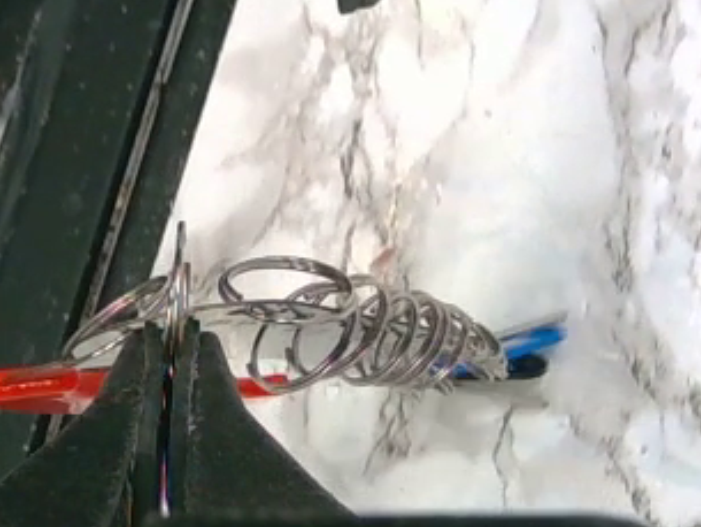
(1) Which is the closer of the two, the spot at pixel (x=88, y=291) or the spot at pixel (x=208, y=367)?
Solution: the spot at pixel (x=208, y=367)
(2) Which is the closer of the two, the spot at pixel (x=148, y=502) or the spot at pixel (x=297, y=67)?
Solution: the spot at pixel (x=148, y=502)
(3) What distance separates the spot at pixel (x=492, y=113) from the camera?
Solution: roughly 33.8 cm
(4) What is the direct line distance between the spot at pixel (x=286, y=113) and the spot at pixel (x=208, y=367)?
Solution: roughly 24.3 cm
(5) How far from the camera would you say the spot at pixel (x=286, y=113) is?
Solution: roughly 35.9 cm
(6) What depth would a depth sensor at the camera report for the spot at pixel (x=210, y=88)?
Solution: roughly 36.9 cm
